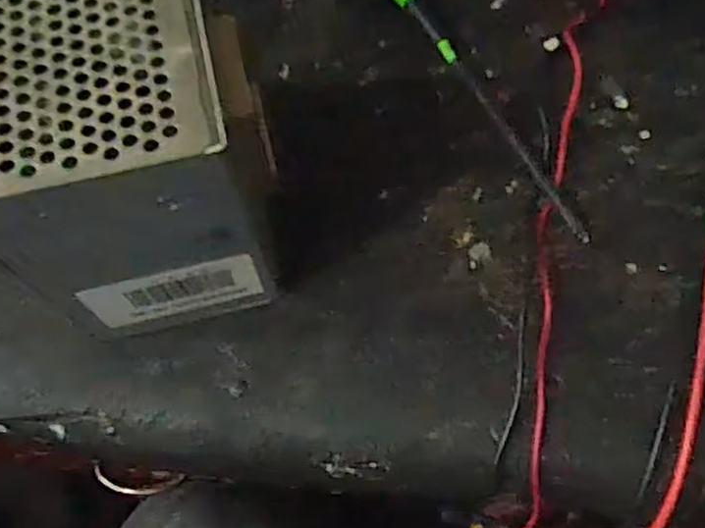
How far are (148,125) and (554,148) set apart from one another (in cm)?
18.0

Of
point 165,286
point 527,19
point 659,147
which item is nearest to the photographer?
point 165,286

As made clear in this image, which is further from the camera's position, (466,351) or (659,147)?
(659,147)

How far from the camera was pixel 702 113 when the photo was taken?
305mm

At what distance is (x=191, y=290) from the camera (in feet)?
0.84

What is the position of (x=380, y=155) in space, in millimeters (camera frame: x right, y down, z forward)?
(13, -48, 306)

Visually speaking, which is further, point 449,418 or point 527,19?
point 527,19

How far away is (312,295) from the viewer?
281 mm

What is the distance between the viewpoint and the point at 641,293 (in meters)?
0.27

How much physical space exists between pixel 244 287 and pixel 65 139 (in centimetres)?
9.2

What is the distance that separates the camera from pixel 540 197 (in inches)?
11.42

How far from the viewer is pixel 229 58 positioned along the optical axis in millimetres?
231

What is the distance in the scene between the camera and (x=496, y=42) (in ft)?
1.09

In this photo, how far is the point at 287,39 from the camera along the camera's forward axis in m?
0.34

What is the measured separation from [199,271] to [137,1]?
0.295ft

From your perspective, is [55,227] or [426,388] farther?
[426,388]

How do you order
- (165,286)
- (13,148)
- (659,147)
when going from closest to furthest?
(13,148)
(165,286)
(659,147)

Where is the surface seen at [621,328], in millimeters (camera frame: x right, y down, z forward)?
(107, 26, 267)

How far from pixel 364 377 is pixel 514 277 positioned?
0.239 feet

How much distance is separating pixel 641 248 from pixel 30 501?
0.78 metres

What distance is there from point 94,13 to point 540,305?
0.18 meters

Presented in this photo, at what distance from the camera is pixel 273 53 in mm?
336

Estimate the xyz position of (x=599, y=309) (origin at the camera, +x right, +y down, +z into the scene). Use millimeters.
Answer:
(100, 18, 271)
